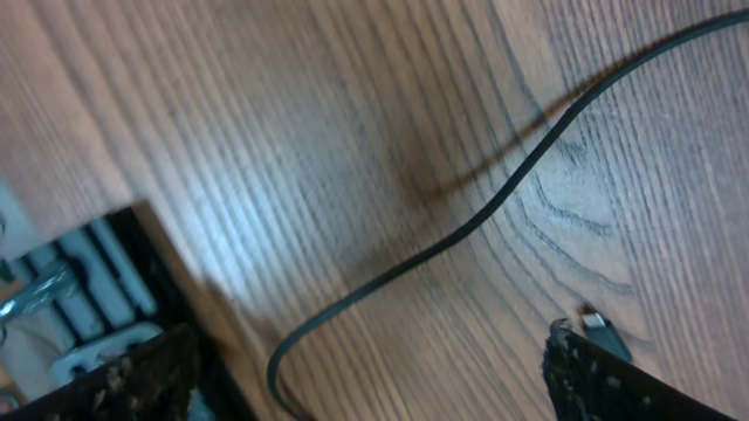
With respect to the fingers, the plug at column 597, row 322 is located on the right.
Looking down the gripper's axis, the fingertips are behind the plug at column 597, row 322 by 60 mm.
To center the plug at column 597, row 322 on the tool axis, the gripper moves 101 mm right and 48 mm down.
